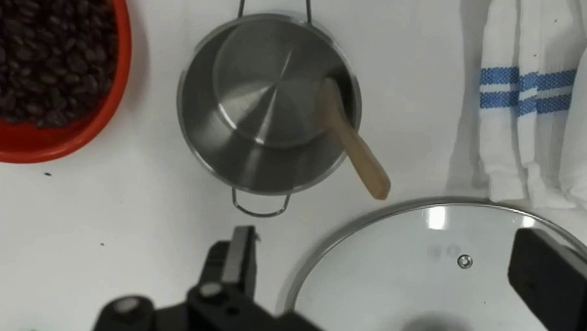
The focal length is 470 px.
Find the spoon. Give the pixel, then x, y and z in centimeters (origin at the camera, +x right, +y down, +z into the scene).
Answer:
[355,144], at (2.8, -1.0, 21.5)

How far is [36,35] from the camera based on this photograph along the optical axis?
0.979ft

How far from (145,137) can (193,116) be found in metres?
0.083

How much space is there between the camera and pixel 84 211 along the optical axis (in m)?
0.361

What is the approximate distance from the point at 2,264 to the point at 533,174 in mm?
414

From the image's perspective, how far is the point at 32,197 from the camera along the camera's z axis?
0.362m

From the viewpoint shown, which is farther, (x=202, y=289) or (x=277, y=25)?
(x=277, y=25)

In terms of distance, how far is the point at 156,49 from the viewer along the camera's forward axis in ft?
0.999

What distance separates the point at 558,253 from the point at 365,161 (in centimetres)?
8.2

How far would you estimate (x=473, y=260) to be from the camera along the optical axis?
336 mm

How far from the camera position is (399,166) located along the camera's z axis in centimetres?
31.8

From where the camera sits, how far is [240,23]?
0.847 ft

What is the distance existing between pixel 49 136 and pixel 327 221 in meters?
0.193

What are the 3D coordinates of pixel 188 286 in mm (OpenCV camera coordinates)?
(-86, 99, 379)

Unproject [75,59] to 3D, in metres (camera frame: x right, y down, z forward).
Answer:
(-0.135, -0.066, 0.293)

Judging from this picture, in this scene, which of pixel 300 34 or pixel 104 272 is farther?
pixel 104 272

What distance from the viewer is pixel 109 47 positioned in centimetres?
28.4

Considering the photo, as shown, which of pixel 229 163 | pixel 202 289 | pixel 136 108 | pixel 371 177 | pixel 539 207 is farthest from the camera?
pixel 136 108
